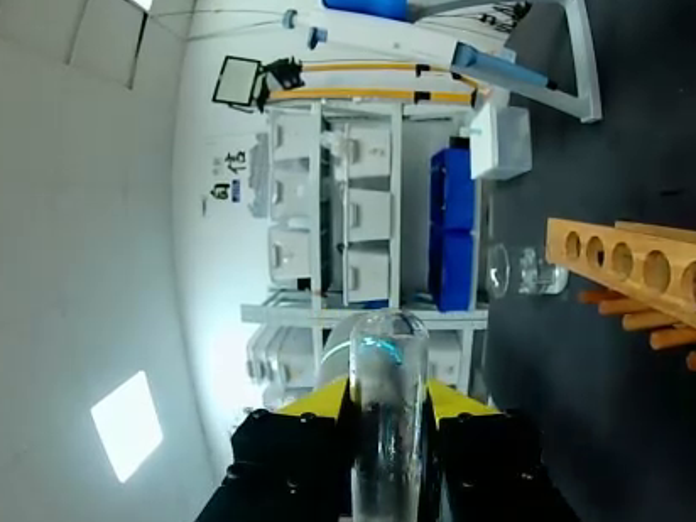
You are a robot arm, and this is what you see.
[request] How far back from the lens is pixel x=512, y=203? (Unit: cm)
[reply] 55.4 cm
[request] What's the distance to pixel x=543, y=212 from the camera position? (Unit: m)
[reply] 0.433 m
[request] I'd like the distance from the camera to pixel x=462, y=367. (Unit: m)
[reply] 1.899 m
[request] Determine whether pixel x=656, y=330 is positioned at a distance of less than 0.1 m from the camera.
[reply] No
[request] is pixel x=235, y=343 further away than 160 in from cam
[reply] No
